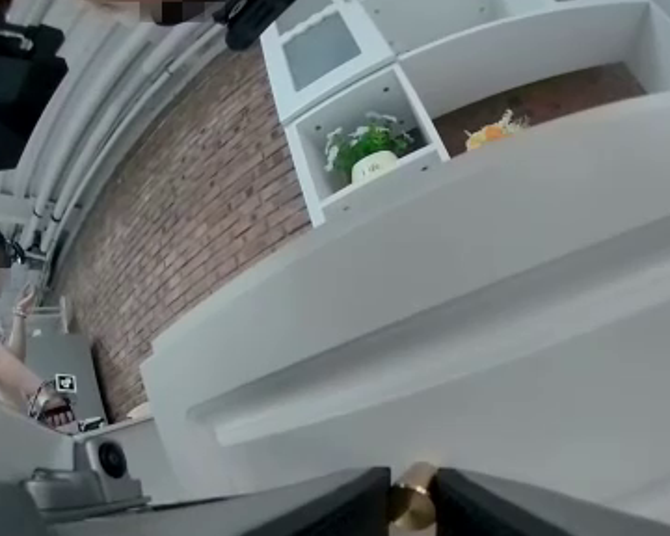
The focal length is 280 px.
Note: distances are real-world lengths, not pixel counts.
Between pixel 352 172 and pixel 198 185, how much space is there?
99.4 cm

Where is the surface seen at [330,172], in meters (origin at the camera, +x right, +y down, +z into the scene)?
(-0.015, -0.223, 0.670)

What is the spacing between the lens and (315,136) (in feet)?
2.35

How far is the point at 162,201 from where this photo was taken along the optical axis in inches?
58.58

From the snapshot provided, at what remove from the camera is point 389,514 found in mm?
76

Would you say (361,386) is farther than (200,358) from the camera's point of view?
No

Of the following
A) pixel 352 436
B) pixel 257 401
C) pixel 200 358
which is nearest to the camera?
pixel 352 436

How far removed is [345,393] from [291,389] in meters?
0.03

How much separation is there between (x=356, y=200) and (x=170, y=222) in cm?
120.4

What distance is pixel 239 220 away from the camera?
3.830ft

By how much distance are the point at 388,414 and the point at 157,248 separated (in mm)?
1654

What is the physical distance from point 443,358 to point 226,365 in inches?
4.65

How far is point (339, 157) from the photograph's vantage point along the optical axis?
637mm

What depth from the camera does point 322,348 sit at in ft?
0.41

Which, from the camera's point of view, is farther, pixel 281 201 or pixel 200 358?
pixel 281 201

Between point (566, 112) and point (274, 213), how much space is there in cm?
103.0

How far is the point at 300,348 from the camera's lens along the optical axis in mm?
132

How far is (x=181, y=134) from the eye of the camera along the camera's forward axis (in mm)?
1521

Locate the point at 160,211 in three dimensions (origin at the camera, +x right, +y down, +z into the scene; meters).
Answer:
(-0.923, -0.320, 1.482)

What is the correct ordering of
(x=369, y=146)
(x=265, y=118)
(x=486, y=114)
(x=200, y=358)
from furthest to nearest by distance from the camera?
(x=265, y=118) > (x=486, y=114) > (x=369, y=146) > (x=200, y=358)

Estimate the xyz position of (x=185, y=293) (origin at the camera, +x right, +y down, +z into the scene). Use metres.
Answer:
(-0.688, 0.093, 1.285)

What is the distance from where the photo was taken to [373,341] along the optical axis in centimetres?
11.9

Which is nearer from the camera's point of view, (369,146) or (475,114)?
(369,146)
